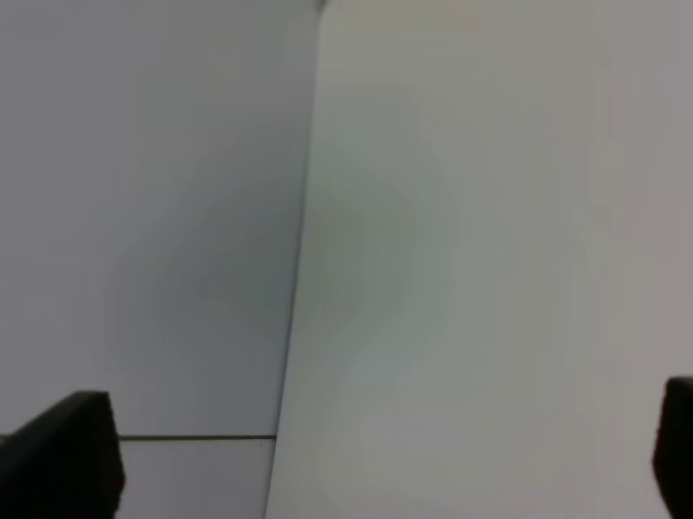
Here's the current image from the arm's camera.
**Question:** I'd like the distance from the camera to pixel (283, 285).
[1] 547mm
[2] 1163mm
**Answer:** [1]

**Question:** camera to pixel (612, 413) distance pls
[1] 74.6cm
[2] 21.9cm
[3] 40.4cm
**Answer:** [3]

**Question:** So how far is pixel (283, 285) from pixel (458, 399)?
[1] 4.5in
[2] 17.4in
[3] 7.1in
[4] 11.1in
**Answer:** [3]

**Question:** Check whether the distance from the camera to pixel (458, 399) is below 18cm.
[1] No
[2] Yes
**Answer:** [1]

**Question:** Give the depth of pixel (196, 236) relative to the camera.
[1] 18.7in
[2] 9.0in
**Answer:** [1]

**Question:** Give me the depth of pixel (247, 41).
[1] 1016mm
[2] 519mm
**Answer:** [2]

